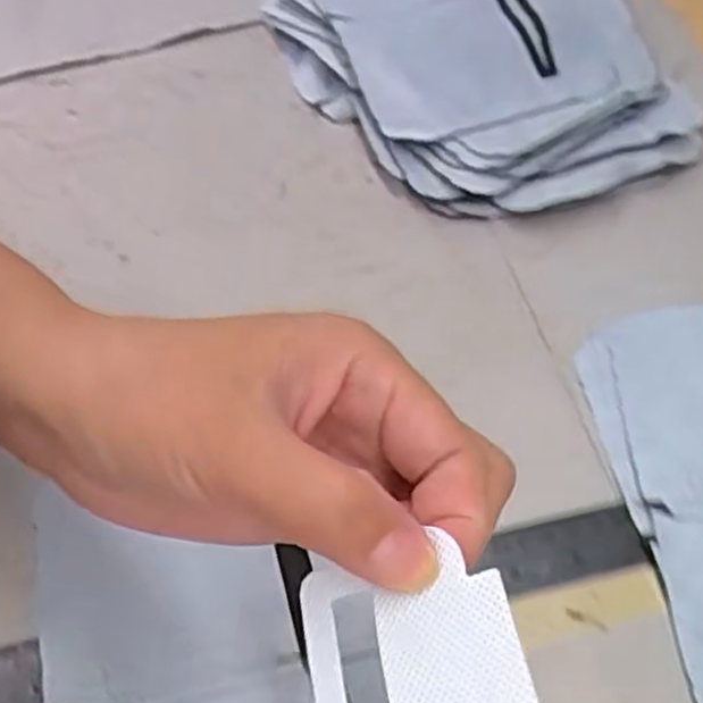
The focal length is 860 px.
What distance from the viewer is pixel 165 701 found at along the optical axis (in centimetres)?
29.0

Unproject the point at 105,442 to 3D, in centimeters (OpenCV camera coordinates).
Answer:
(-5.7, 2.2, 20.0)

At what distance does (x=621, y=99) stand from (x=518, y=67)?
5.5 centimetres

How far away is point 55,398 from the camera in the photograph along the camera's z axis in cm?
21.1

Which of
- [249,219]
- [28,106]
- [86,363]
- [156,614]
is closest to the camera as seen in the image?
[86,363]

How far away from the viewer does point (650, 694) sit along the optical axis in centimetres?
28.8

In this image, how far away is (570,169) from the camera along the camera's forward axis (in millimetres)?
437

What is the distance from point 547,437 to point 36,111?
0.323m

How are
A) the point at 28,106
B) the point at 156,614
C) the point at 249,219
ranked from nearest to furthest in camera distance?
the point at 156,614, the point at 249,219, the point at 28,106

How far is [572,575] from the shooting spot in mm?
321

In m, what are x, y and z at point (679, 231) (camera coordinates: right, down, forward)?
(0.160, -0.056, 0.428)

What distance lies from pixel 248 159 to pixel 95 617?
250 millimetres

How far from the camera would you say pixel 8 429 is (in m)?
0.235

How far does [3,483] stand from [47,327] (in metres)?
0.146

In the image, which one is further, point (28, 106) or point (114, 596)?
point (28, 106)

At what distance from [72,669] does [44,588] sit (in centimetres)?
3.5

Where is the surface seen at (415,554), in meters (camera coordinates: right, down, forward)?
(0.014, 0.045, 0.184)

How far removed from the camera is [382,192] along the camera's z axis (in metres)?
0.454

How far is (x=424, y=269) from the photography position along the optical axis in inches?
16.65

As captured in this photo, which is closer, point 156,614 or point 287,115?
point 156,614

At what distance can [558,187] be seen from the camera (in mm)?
437

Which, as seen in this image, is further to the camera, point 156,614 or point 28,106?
point 28,106

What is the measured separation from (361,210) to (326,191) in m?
0.021
